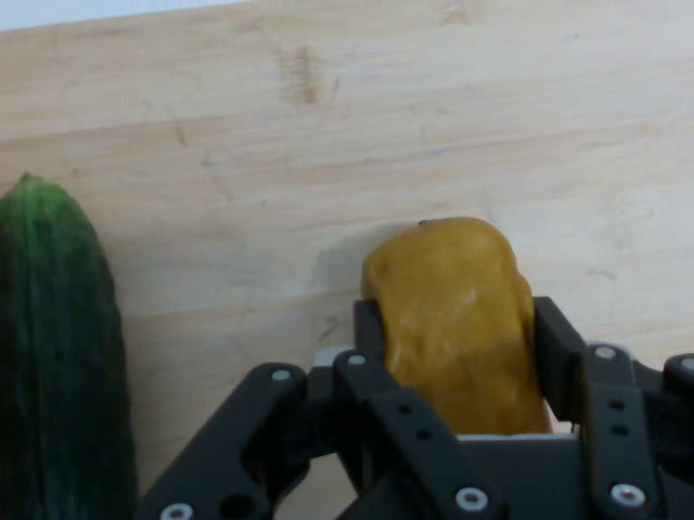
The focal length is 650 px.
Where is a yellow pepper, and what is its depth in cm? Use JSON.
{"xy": [461, 326], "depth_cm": 17.2}
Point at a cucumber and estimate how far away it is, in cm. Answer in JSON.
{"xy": [54, 368], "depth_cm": 17.8}
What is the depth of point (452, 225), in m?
0.19
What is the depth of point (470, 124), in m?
0.22
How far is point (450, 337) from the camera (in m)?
0.17
